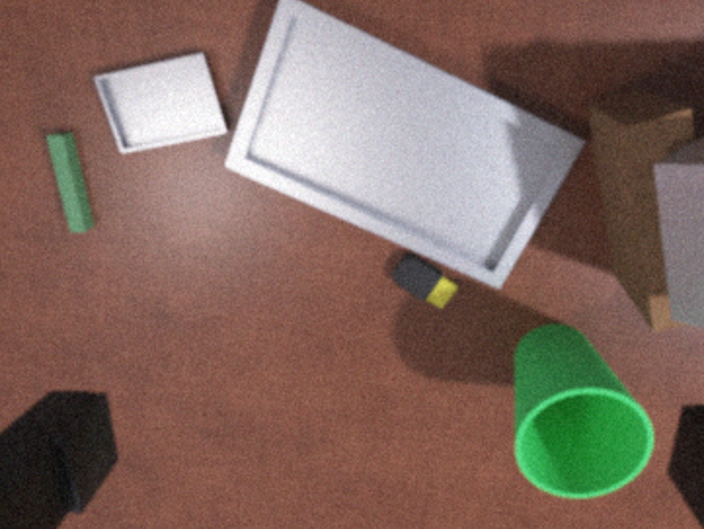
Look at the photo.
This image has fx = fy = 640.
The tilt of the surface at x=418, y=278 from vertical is 89°.
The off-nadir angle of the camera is 22°.
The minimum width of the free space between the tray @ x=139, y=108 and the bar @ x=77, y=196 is 33 mm.
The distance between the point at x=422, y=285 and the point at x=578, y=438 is 148 mm.
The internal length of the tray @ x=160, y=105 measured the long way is 69 mm.
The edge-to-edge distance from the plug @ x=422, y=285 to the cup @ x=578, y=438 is 64 mm.
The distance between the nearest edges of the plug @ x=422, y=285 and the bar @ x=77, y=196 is 214 mm.
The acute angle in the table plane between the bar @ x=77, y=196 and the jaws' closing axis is 88°.
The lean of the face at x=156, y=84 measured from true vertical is 90°.
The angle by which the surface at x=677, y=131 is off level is 0°.
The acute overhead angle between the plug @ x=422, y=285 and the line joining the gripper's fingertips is 31°.
